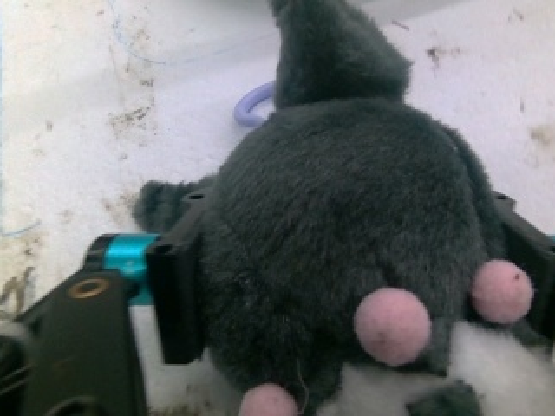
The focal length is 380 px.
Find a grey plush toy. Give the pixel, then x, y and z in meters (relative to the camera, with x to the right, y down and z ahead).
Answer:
(342,208), at (0.011, 0.000, 0.063)

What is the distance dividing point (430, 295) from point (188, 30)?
157 millimetres

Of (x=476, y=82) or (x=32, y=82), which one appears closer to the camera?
(x=476, y=82)

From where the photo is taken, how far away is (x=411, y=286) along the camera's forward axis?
0.199ft

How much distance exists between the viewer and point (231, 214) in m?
0.072

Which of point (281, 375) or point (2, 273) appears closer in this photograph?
point (281, 375)

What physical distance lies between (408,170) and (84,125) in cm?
13.6

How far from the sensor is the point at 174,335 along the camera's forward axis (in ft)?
0.249

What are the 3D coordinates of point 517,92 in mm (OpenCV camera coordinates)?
(87, -42, 128)

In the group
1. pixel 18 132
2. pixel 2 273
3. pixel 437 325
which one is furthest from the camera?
pixel 18 132

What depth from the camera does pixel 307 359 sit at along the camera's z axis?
0.217 feet

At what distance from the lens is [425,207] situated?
0.206 feet

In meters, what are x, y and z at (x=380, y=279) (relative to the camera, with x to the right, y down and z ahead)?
(0.017, 0.012, 0.061)

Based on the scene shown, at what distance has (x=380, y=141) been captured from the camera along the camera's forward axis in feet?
0.213

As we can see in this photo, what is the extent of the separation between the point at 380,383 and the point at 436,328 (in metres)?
0.013

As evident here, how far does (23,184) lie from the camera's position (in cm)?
14.6

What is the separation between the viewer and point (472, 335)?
0.202 feet
